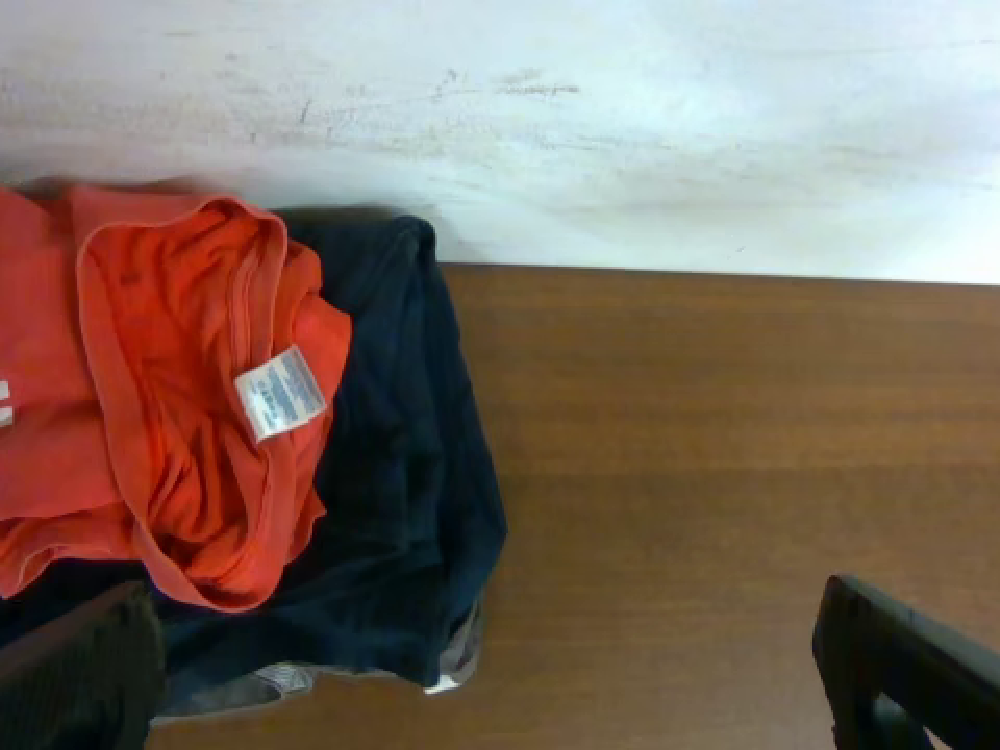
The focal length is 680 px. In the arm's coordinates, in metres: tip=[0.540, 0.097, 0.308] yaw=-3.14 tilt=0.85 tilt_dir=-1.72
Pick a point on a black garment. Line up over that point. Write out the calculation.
Black garment: at (363, 611)
Going straight down, the gripper lands at: (399, 635)
Offset right in the image ≈ -0.017 m
Offset up in the image ≈ 0.010 m
Image right, in the arm's axes = (cos(yaw), sin(yaw)) = (cos(-3.14), sin(-3.14)) = (-1.000, -0.002)
Image up, in the arm's axes = (-sin(yaw), cos(yaw)) = (0.002, -1.000)
Move = offset right × image right + offset up × image up = -0.017 × (-1.000, -0.002) + 0.010 × (0.002, -1.000) = (0.017, -0.010) m
Target = tip + move = (0.540, 0.097) + (0.017, -0.010) = (0.557, 0.087) m
Distance to move = √(0.017² + (-0.010)²) = 0.01972 m
Lined up before moving (within 0.02 m)? 0.01972 < 0.02, so yes
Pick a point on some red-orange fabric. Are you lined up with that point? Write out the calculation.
Red-orange fabric: at (142, 292)
Going straight down, the gripper lands at: (399, 635)
Offset right in the image ≈ -0.132 m
Offset up in the image ≈ 0.148 m
Image right, in the arm's axes = (cos(yaw), sin(yaw)) = (cos(-3.14), sin(-3.14)) = (-1.000, -0.002)
Image up, in the arm's axes = (-sin(yaw), cos(yaw)) = (0.002, -1.000)
Move = offset right × image right + offset up × image up = -0.132 × (-1.000, -0.002) + 0.148 × (0.002, -1.000) = (0.132, -0.148) m
Target = tip + move = (0.540, 0.097) + (0.132, -0.148) = (0.672, -0.051) m
Distance to move = √(0.132² + (-0.148)²) = 0.198 m
Lined up (within 0.02 m)? 0.198 ≥ 0.02, so no
